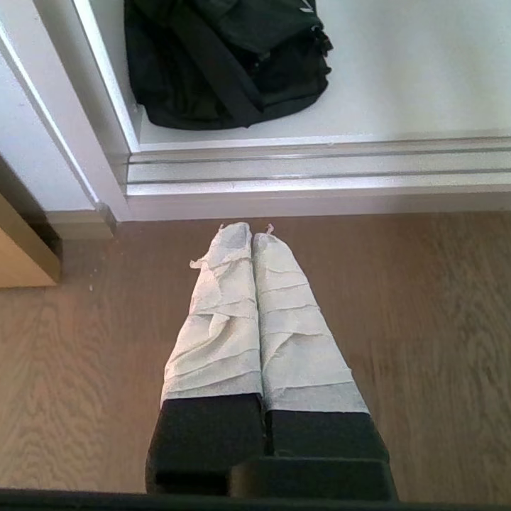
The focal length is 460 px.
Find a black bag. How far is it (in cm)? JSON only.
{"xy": [226, 55], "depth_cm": 70.8}
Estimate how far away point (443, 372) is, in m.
0.684
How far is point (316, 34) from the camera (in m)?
0.820
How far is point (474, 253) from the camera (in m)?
0.761
